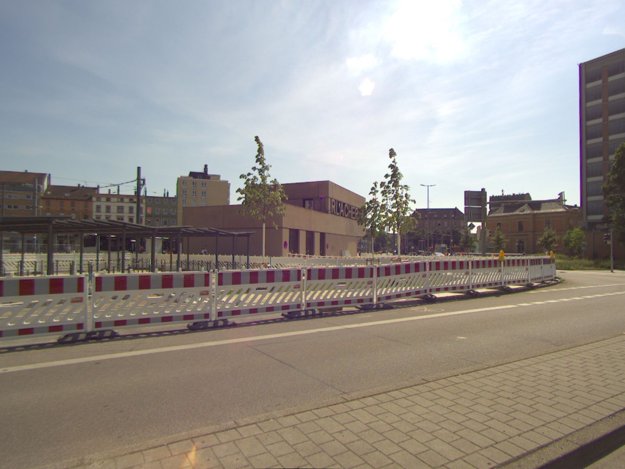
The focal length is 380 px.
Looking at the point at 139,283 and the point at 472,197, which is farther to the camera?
the point at 472,197

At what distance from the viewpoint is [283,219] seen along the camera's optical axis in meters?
27.3

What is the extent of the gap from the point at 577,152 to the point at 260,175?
86.1 metres

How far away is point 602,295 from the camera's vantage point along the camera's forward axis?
1186 cm

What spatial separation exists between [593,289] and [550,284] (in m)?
1.97

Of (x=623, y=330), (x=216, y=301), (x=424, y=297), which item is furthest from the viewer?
(x=424, y=297)

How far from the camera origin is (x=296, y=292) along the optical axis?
12361 mm

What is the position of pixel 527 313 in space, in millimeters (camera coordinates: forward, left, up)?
(8533, -4671, -1643)

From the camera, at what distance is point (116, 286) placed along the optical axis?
6.71 meters

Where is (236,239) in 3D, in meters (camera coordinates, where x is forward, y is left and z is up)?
(28.26, 5.61, -0.34)

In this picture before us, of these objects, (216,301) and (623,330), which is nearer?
(623,330)

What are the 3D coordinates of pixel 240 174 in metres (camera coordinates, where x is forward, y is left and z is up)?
(15.37, 2.91, 2.32)

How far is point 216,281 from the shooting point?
7.67 meters

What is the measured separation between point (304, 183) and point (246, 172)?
861 inches

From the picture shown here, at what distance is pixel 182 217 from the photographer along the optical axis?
30340 mm

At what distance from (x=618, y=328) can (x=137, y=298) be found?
39.8 ft

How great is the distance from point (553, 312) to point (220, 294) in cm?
896

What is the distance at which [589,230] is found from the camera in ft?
220

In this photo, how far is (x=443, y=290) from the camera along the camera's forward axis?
12144 millimetres

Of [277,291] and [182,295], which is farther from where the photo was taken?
[277,291]

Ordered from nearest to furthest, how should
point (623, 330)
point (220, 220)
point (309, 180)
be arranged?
point (623, 330)
point (220, 220)
point (309, 180)

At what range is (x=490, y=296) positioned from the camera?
11.7m

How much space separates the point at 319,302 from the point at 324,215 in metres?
26.0
